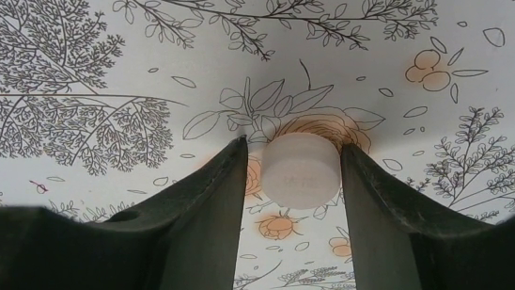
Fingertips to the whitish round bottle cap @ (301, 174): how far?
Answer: 1.4 centimetres
